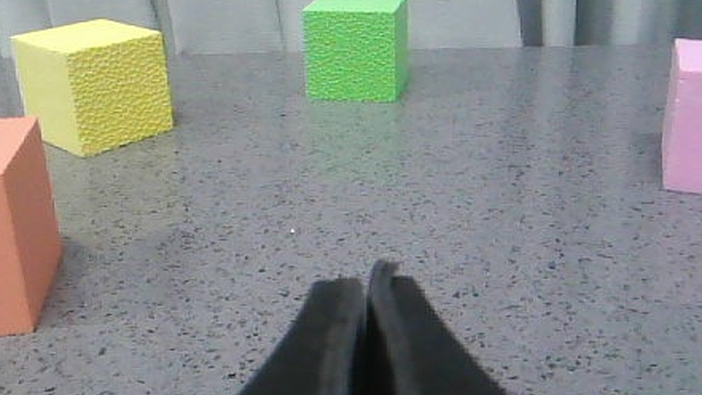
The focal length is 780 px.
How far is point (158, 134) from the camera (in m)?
0.470
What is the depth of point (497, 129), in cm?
46.0
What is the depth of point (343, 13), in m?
0.497
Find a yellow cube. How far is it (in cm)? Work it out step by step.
Pixel: (94, 86)
Edge pixels: (22, 101), (166, 73)
Apparent size = √((166 − 22)² + (101 − 73)²) = 147 px
Real size ≈ 8.4 cm
Distance from the camera = focal length × real size / apparent size = 780 × 8.4 / 147 = 44.6 cm
